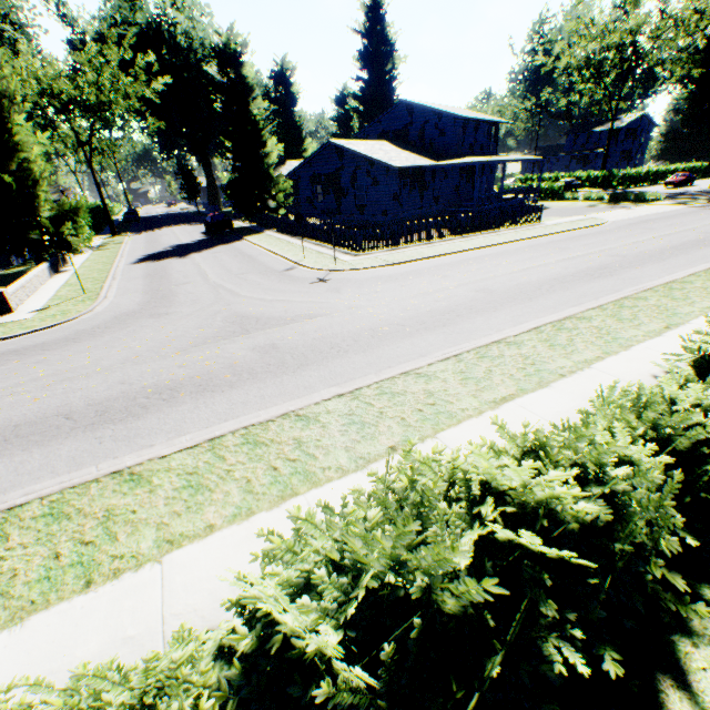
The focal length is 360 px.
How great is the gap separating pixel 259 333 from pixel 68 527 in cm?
654

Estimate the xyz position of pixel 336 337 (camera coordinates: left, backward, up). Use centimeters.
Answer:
(50, -972, 47)

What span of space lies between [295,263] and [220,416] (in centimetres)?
1359

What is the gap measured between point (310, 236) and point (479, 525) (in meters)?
25.1

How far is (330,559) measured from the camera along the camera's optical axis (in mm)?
2943

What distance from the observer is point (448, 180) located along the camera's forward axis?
1313 inches

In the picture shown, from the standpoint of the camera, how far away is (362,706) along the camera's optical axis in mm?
2164

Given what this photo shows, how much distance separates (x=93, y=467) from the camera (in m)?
5.73

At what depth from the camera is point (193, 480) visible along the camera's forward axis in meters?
5.16

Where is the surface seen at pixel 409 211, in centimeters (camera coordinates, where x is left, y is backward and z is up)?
(-466, -3011, 1218)

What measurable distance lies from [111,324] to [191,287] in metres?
4.37

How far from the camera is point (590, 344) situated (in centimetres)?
816

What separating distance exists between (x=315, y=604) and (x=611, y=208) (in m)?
39.7

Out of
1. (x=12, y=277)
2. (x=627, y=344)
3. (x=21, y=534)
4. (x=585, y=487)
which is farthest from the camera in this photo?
(x=12, y=277)

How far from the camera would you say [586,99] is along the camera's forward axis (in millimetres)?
51531

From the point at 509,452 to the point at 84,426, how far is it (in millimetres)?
7418

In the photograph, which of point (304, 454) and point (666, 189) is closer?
point (304, 454)

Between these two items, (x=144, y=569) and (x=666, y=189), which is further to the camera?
(x=666, y=189)

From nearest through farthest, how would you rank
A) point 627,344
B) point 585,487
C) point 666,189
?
1. point 585,487
2. point 627,344
3. point 666,189

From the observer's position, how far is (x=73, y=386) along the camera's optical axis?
8188 mm

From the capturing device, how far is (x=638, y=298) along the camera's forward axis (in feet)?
34.7

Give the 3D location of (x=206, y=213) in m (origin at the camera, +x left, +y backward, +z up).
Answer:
(25.37, -60.81, 24.23)
